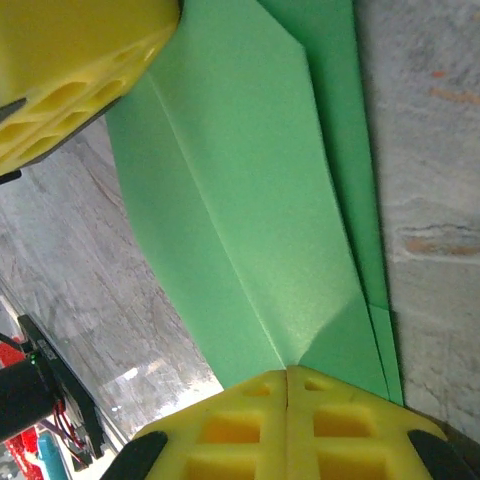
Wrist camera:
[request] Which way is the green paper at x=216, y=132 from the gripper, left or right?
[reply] Left.
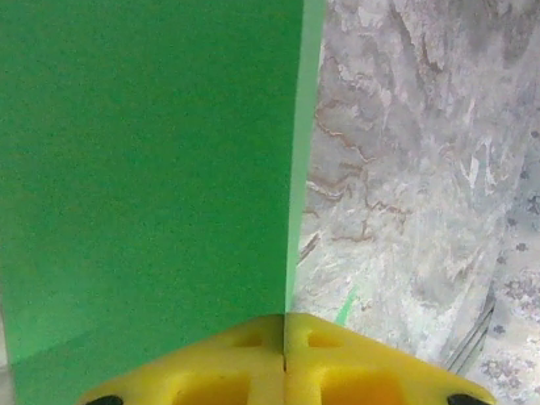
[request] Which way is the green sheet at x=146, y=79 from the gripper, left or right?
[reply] Left.
